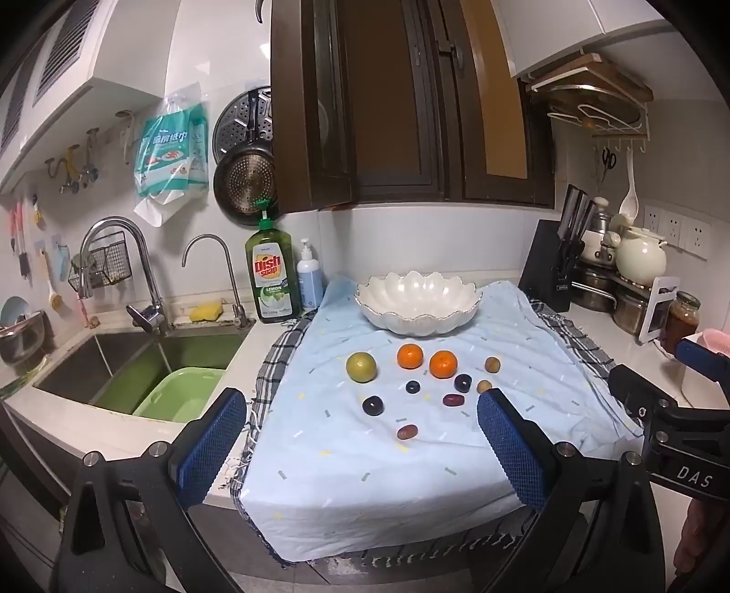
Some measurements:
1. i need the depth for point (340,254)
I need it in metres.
roughly 0.734 m
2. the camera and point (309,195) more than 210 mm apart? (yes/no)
yes
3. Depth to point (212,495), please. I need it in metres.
roughly 0.246 m
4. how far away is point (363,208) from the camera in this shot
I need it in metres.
roughly 0.688 m
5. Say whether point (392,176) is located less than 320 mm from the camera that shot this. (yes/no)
no
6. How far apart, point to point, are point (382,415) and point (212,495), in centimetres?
roughly 25.5 cm
